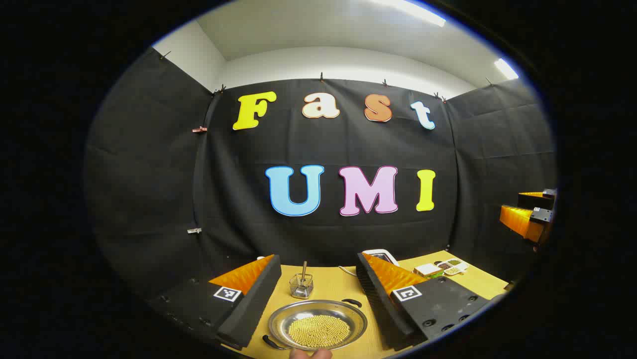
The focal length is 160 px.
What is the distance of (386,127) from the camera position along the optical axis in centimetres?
91.8

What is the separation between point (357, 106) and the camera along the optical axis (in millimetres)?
908

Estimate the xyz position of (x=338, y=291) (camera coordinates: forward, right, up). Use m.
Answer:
(0.549, 0.072, -0.537)

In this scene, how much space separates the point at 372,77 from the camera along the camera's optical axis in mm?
936

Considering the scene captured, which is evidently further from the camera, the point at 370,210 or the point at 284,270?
the point at 370,210

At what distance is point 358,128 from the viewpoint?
2.989 ft

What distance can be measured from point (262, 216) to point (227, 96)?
1009mm

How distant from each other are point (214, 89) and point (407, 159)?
162.1cm

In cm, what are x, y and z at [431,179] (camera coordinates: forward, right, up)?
(91.8, 75.5, 2.9)

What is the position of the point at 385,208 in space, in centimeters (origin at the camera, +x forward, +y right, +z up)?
(91.3, 38.6, -17.6)

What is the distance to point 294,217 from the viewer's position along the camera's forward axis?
0.896 m

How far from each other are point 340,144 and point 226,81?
1.162 meters

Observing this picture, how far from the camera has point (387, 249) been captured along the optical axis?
90.5cm

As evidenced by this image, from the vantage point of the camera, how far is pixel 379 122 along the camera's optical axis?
2.999 ft

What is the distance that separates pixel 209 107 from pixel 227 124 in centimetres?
29.7

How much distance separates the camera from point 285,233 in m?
0.892

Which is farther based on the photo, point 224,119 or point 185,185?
point 224,119

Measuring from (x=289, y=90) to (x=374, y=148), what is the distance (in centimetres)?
70.9

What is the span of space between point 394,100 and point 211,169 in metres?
1.355

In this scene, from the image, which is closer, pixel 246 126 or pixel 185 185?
pixel 185 185

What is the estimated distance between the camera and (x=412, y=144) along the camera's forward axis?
92.3 centimetres
